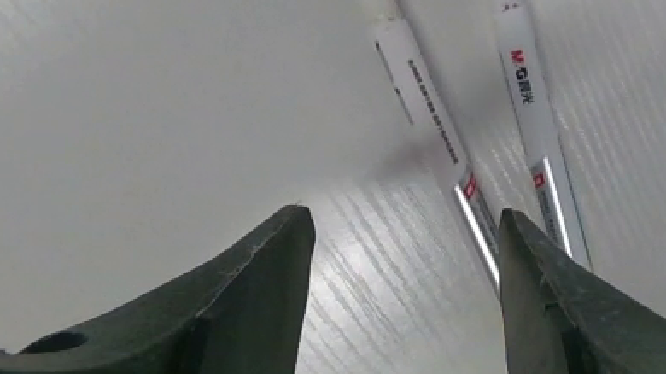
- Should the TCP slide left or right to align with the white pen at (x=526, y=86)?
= right
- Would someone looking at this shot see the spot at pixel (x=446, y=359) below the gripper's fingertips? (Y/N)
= Y
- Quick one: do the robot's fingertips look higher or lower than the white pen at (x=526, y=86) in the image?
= lower
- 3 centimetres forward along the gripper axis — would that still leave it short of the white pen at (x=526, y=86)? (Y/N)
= Y
